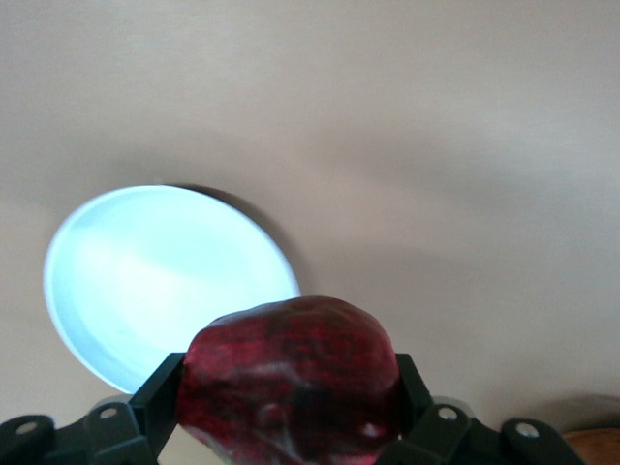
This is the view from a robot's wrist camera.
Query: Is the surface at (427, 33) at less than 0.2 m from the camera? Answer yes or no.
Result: no
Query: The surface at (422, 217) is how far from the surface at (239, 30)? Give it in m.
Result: 0.183 m
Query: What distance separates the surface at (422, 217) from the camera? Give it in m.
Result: 0.286 m
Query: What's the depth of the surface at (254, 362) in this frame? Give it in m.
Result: 0.124 m
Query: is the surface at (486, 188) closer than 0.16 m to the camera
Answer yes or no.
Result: no
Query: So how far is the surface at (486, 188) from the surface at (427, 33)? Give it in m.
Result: 0.116 m
